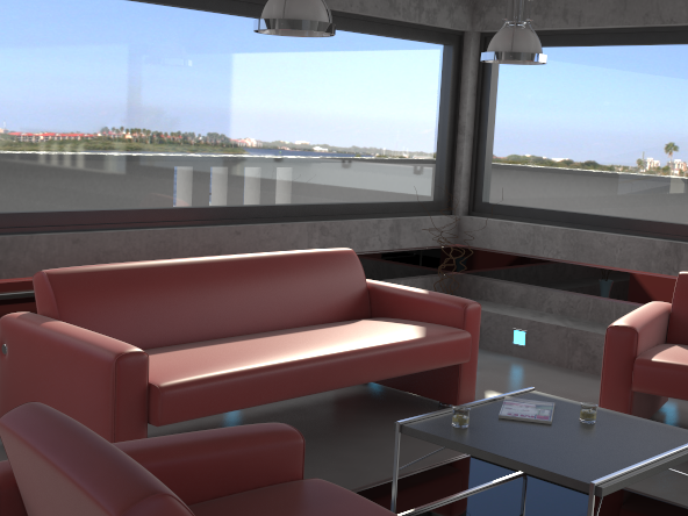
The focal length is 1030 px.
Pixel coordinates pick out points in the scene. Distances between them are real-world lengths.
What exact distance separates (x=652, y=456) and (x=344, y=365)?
168 cm

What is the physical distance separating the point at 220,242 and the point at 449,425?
9.20 ft

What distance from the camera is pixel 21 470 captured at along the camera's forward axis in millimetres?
2681

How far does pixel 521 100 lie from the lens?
831 centimetres

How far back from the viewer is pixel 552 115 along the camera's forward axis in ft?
26.7

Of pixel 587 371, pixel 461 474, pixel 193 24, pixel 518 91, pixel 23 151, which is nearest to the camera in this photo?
pixel 461 474

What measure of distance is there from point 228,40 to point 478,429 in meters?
3.50

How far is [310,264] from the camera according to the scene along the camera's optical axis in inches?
246

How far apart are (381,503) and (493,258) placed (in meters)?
4.05

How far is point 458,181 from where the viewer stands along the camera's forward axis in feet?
28.1

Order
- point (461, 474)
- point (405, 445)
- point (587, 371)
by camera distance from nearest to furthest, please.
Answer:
point (461, 474)
point (405, 445)
point (587, 371)

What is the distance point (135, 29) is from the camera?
6.25m

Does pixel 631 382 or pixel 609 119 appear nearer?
pixel 631 382

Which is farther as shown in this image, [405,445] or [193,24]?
[193,24]

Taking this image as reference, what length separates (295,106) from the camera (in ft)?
23.9

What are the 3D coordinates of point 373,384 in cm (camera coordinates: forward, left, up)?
(672, -19, -82)

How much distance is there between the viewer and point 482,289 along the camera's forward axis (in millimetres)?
8443

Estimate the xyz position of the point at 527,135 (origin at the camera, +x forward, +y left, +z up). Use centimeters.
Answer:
(829, -146, 98)

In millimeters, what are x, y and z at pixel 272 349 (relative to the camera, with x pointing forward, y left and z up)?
(5209, 363, -463)

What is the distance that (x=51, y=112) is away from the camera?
591 centimetres

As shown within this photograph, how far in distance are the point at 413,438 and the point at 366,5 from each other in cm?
338

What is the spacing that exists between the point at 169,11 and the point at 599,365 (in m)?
3.79

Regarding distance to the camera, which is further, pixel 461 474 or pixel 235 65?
pixel 235 65
